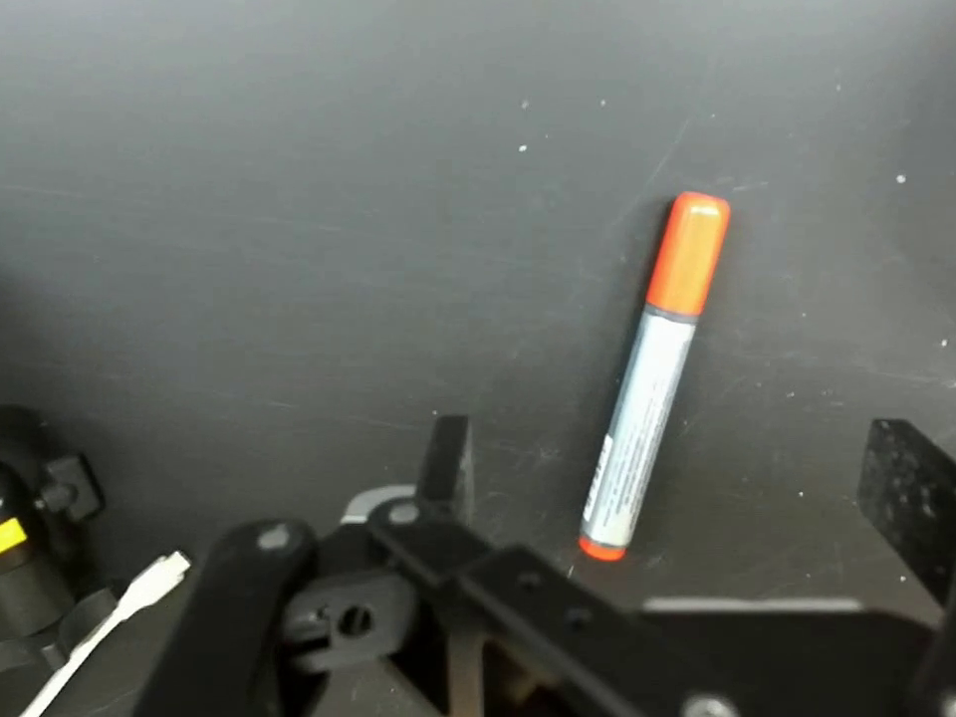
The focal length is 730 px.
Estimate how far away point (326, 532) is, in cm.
27.6
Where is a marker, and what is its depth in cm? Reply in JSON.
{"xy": [702, 212], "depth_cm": 22.4}
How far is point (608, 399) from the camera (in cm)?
25.9
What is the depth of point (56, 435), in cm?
26.4
